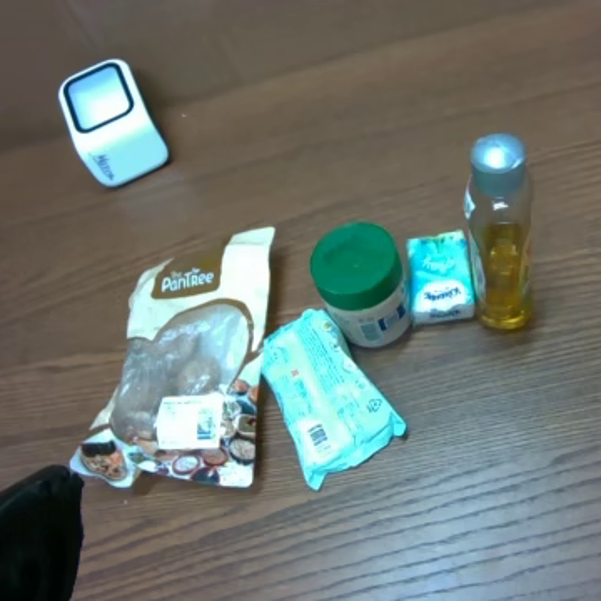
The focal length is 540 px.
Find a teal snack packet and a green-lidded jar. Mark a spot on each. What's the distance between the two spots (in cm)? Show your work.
Teal snack packet: pixel (343, 419), depth ~ 38.8 cm
Green-lidded jar: pixel (358, 266), depth ~ 38.7 cm
Difference in the image plane ~ 11.0 cm
Depth difference = 38.8 - 38.7 = 0.1 cm
Total distance = sqrt(difference in the image plane**2 + depth difference**2) = sqrt(11.0**2 + 0.1**2) = 11.0 cm
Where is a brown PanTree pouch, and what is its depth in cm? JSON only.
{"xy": [176, 423], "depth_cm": 40.8}
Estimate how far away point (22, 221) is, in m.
0.651
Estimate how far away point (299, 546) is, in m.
0.369
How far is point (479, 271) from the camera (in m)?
0.376
